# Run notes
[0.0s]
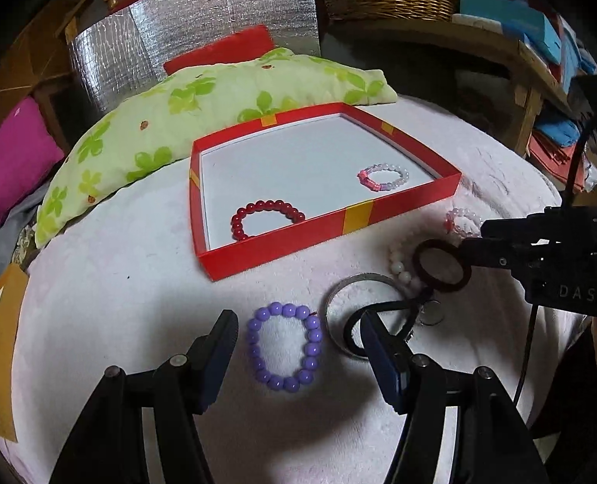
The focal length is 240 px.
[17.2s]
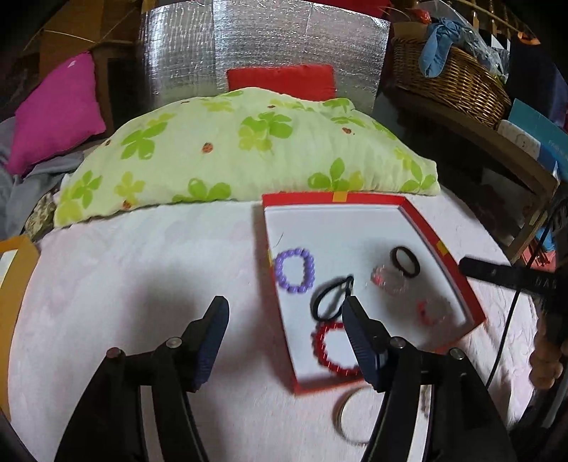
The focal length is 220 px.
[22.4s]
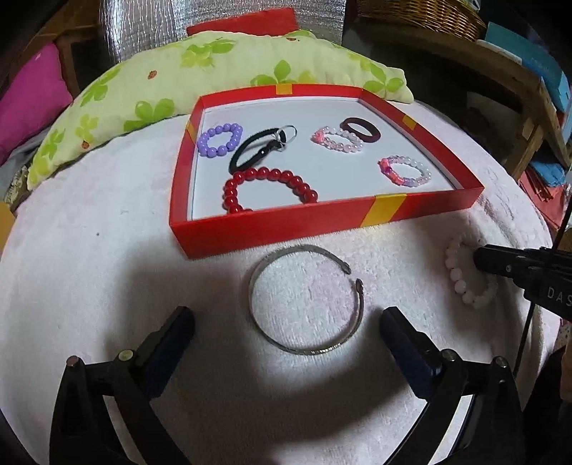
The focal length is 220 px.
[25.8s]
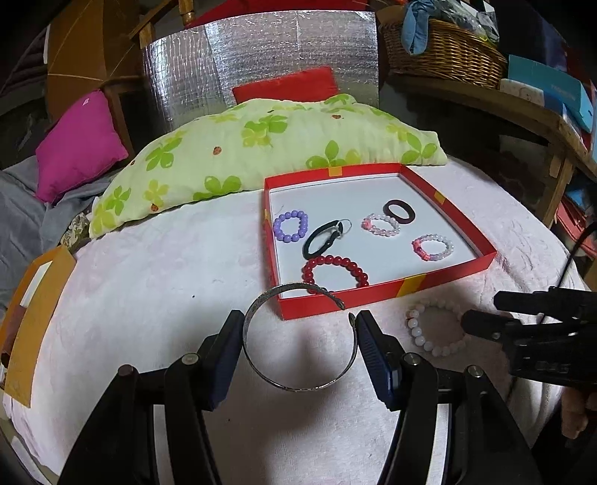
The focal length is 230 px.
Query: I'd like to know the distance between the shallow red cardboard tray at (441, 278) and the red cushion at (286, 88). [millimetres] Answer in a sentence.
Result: The segment joining the shallow red cardboard tray at (441, 278) and the red cushion at (286, 88) has a length of 876 mm.
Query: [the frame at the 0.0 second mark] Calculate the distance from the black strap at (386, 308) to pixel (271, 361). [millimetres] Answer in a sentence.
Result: The distance separating the black strap at (386, 308) and pixel (271, 361) is roughly 83 mm.
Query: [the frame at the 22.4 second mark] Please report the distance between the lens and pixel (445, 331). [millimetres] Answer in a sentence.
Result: Seen from the camera, pixel (445, 331) lies at a depth of 101 mm.
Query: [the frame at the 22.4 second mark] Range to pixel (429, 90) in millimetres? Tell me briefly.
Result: The distance from the camera to pixel (429, 90) is 588 mm.
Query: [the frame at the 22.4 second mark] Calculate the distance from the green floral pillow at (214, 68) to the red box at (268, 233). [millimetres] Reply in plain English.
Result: Straight-line distance, the green floral pillow at (214, 68) to the red box at (268, 233): 336 mm.
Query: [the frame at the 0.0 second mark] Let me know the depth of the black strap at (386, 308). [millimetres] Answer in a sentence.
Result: The camera sees the black strap at (386, 308) at a depth of 148 mm.
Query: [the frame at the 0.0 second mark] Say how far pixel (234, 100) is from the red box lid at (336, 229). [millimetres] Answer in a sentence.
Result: The 3D distance between pixel (234, 100) and the red box lid at (336, 229) comes to 333 mm.
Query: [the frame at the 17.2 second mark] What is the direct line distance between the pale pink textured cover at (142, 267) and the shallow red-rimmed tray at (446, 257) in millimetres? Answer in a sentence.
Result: The actual distance between the pale pink textured cover at (142, 267) and the shallow red-rimmed tray at (446, 257) is close to 437 mm.
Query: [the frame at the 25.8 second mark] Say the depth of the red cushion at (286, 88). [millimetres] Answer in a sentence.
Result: In camera coordinates, the red cushion at (286, 88) has a depth of 720 mm.
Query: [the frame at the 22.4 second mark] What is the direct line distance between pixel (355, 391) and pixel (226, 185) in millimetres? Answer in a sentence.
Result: Measured point to point, pixel (355, 391) and pixel (226, 185) are 153 mm apart.
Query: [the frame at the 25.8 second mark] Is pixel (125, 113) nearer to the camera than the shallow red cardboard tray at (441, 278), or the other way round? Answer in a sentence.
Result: The shallow red cardboard tray at (441, 278) and pixel (125, 113) differ in depth, and the closer of them is the shallow red cardboard tray at (441, 278).
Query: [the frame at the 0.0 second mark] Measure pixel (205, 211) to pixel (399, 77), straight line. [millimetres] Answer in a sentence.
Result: In the real scene, pixel (205, 211) and pixel (399, 77) are separated by 1068 mm, point to point.
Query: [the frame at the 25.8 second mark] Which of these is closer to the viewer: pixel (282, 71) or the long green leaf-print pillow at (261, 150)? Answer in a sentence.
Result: From the camera's viewpoint, the closer of pixel (282, 71) and the long green leaf-print pillow at (261, 150) is the long green leaf-print pillow at (261, 150).
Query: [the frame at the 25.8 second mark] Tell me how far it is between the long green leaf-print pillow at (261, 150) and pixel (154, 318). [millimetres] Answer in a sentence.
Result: Going straight from the long green leaf-print pillow at (261, 150) to pixel (154, 318) covers 347 mm.
